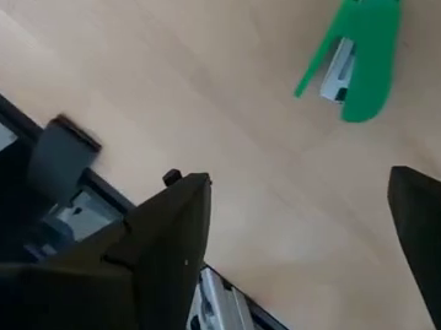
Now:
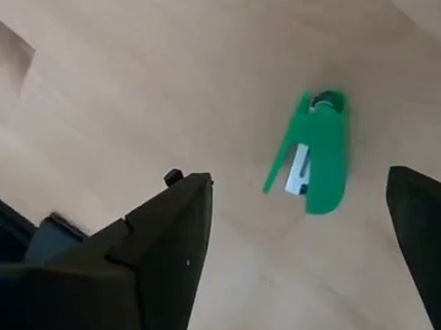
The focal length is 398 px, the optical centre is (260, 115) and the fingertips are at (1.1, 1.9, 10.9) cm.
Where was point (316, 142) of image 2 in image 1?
[361, 40]
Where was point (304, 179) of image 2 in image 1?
[343, 82]
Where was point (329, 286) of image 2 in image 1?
[351, 210]
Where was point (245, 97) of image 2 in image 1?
out of view
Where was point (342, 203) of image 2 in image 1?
[382, 110]
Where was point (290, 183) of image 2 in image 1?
[327, 86]
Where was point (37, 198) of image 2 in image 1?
[45, 97]
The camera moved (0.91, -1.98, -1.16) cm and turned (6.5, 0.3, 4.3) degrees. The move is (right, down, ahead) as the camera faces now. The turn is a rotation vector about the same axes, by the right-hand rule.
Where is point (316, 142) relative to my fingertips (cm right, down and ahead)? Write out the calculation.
Same point in image 1: (361, 40)
Lens distortion: small
Without the rotation = (361, 40) rotated by (-6.5, -0.3, -4.3) degrees = (353, 79)
Parallax in y = 79 - 142 = -63 px
Pixels from centre = 79 - 115 = -36 px
Depth = (focal length × move down - pixels from centre × move ahead) / parallax = (398 × (-1.98) - (-36) × (-1.16)) / (-63) = (-788.04 - 41.76) / (-63) = -829.8 / (-63) = 13.2 cm
Right of the camera = (x - centre x) × depth / focal length = (316 - 260) × 13.2 / 398 = 1.9 cm
Down from the camera = (y - centre y) × depth / focal length = (142 - 115) × 13.2 / 398 = 0.9 cm
From the fingertips = (right, down, depth) - fingertips = (1.9, 0.9, 13.2) - (1.1, 1.9, 10.9) = (0.8, -1.0, 2.3) cm
Between the fingers? no
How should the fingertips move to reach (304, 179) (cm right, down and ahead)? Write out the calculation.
Same point in image 1: (343, 82)
Lens distortion: small
Without the rotation = (343, 82) rotated by (-6.5, -0.3, -4.3) degrees = (340, 121)
Parallax in y = 121 - 179 = -58 px
Pixels from centre = 121 - 115 = 6 px
Depth = (focal length × move down - pixels from centre × move ahead) / parallax = (398 × (-1.98) - 6 × (-1.16)) / (-58) = (-788.04 - (-6.96)) / (-58) = -781.08 / (-58) = 13.5 cm
Right of the camera = (x - centre x) × depth / focal length = (304 - 260) × 13.5 / 398 = 1.5 cm
Down from the camera = (y - centre y) × depth / focal length = (179 - 115) × 13.5 / 398 = 2.2 cm
From the fingertips = (right, down, depth) - fingertips = (1.5, 2.2, 13.5) - (1.1, 1.9, 10.9) = (0.4, 0.3, 2.6) cm
Between the fingers? no
